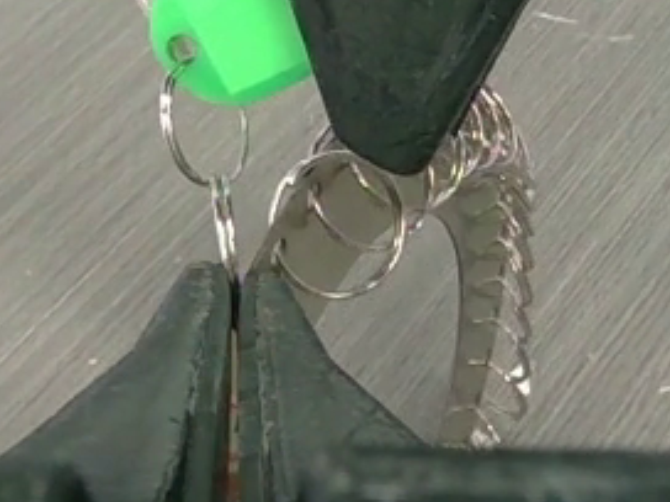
Question: What's the camera depth reading for the surface at <257, 321> in centimetres? Round it. Digits only.
Answer: 12

Question: Estimate how far from the lens the surface at <262, 345> is. Measure in centimetres. Round it. Digits only.
Answer: 11

Question: I want to know how far the surface at <299, 286> is from the surface at <262, 345>. Measure in centimetres. Round it. Digits only.
Answer: 5

Question: farther from camera: the surface at <358, 57> than the surface at <299, 286>? Write 1 for yes and 0 for no.
Answer: 0

